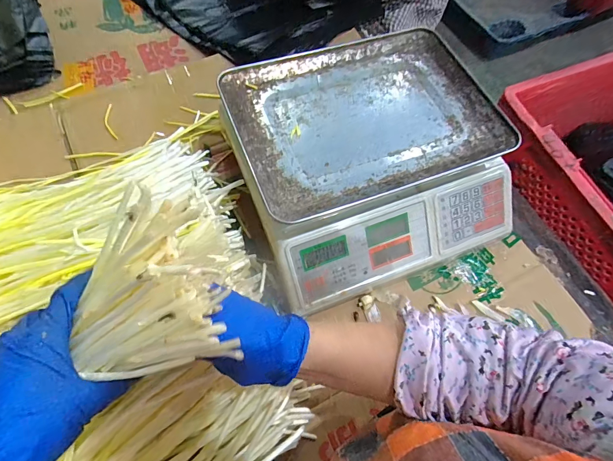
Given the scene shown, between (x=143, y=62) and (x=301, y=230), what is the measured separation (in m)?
0.477

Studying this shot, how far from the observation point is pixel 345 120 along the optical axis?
44.1 cm

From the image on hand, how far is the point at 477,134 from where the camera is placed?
0.437 metres

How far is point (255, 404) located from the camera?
0.352m

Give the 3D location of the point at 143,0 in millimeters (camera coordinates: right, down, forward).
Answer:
(-318, -449, 675)

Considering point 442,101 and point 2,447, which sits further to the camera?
point 442,101

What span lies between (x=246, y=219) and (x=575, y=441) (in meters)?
0.396

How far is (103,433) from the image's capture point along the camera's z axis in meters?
0.299

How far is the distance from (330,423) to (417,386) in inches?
7.13

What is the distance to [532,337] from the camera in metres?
0.260

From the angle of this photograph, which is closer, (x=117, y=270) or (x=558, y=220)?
(x=117, y=270)

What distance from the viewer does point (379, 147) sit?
0.426 meters

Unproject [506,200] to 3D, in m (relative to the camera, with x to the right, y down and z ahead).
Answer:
(0.269, -0.041, 0.463)

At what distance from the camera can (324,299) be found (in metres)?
0.424

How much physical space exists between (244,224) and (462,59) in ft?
6.291

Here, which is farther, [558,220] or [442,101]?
[558,220]

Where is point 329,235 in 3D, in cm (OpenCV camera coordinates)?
(2.8, 0.6, 41.1)

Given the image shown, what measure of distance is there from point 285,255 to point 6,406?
254 millimetres

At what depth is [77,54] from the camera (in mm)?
622

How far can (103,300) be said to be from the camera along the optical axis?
0.794ft

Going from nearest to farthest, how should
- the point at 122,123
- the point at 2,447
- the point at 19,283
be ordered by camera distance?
the point at 2,447 < the point at 19,283 < the point at 122,123

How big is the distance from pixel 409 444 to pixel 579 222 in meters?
0.519

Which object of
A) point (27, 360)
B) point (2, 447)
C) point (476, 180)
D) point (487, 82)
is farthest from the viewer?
point (487, 82)
